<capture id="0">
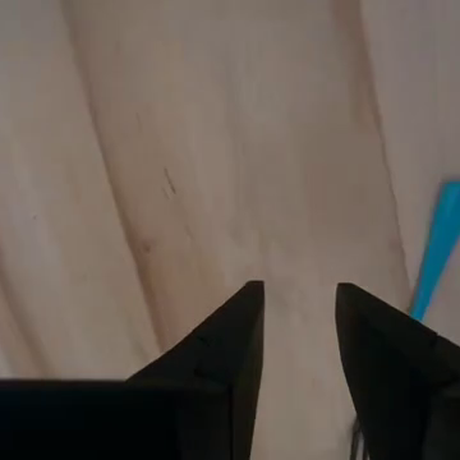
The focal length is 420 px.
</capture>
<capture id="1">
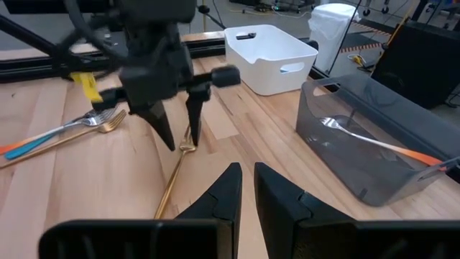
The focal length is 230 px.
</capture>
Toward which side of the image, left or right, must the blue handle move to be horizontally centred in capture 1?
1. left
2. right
2. right
